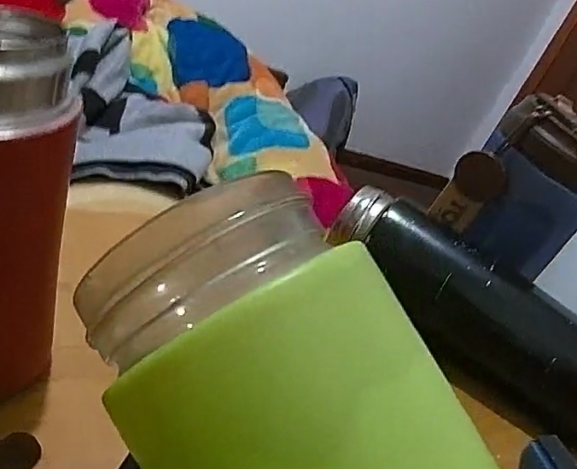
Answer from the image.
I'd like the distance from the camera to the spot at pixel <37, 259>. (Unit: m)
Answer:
The spot at pixel <37, 259> sits about 0.152 m away.
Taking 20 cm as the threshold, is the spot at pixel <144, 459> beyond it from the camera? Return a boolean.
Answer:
False
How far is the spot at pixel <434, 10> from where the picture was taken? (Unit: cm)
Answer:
Around 204.0 cm.
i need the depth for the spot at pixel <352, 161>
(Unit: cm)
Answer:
It's roughly 243.7 cm from the lens.
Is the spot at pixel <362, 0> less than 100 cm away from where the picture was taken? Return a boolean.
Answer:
False
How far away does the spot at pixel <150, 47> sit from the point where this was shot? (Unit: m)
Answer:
The camera is 0.815 m from the spot at pixel <150, 47>.
